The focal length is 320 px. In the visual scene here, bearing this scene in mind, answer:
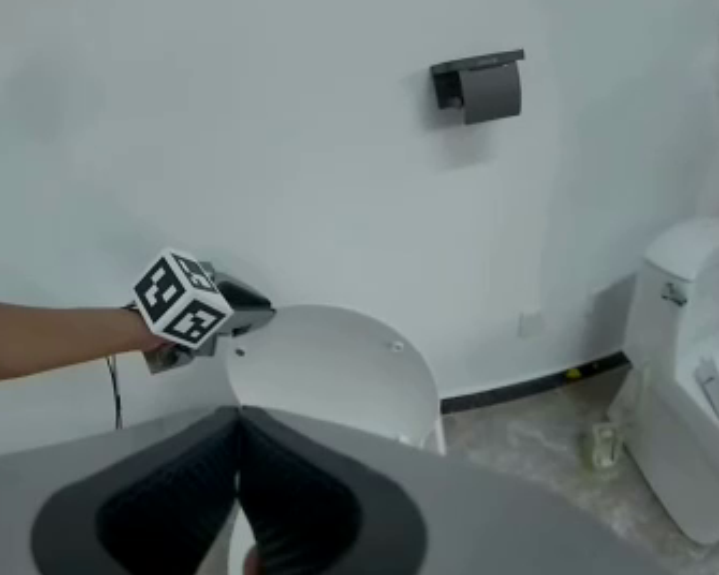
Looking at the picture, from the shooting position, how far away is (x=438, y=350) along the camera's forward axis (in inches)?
41.48

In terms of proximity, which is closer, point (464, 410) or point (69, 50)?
point (69, 50)

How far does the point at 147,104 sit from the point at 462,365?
3.903ft

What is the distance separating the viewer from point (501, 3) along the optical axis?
0.585m

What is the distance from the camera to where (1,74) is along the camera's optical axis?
408mm

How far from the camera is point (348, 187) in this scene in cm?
76.0

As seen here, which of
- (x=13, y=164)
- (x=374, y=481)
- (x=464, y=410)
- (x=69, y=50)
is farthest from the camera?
(x=464, y=410)

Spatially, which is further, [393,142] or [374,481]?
[393,142]

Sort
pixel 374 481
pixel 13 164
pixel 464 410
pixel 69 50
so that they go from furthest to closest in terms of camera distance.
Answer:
pixel 464 410, pixel 13 164, pixel 69 50, pixel 374 481

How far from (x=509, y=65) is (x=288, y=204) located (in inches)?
22.37

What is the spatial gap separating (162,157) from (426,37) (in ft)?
2.216

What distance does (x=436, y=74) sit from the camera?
63.3 centimetres

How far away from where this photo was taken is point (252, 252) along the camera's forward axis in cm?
81.4

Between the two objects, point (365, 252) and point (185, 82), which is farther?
point (365, 252)

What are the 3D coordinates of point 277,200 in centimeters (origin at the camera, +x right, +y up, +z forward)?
(-18.9, 21.1, 75.3)

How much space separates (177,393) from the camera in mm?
1092

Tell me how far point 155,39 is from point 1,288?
0.931 meters

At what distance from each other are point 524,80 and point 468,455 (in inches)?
42.66

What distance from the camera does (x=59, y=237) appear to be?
0.692 metres

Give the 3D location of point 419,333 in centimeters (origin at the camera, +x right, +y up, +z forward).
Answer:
(17.8, -13.5, 100.7)

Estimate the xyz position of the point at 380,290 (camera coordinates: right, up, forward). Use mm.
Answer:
(58, -9, 917)

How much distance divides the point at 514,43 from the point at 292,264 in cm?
75.4

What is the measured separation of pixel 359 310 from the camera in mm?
943
